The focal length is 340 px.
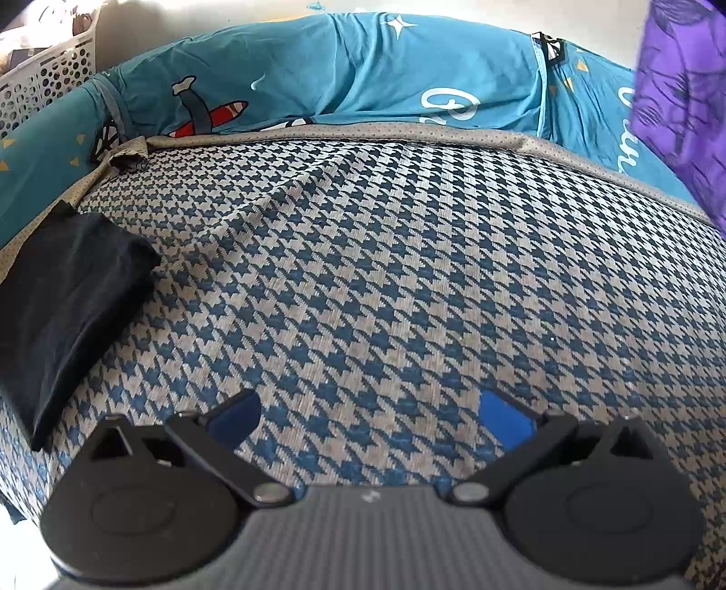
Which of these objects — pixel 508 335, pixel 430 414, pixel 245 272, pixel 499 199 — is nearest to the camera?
pixel 430 414

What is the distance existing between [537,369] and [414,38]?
416 mm

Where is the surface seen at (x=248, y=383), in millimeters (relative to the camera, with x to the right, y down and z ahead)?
(-77, 44, 200)

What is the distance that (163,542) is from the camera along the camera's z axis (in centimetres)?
3.9

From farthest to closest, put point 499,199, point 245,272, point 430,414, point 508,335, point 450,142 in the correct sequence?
point 450,142, point 499,199, point 245,272, point 508,335, point 430,414

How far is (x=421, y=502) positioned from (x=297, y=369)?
160 millimetres

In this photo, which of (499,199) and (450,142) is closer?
(499,199)

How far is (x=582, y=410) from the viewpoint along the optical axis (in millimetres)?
188

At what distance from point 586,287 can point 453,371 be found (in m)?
0.15

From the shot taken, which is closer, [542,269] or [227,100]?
[542,269]

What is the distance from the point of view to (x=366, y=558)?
1.71 inches

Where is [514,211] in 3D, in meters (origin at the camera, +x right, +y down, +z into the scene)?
(0.143, -0.101, 0.306)

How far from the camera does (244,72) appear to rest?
374 mm

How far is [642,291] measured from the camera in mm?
251

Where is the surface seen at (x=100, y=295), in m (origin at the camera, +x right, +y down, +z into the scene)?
(-0.214, -0.014, 0.204)

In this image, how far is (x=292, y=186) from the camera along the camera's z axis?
313 millimetres

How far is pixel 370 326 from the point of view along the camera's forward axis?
0.23m

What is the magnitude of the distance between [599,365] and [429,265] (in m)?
0.15

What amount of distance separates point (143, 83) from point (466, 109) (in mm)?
519

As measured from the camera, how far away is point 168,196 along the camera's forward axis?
1.053 feet

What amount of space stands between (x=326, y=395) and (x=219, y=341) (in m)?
0.09

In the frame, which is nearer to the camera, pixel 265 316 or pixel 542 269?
pixel 265 316

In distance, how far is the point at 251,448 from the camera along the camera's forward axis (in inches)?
6.81
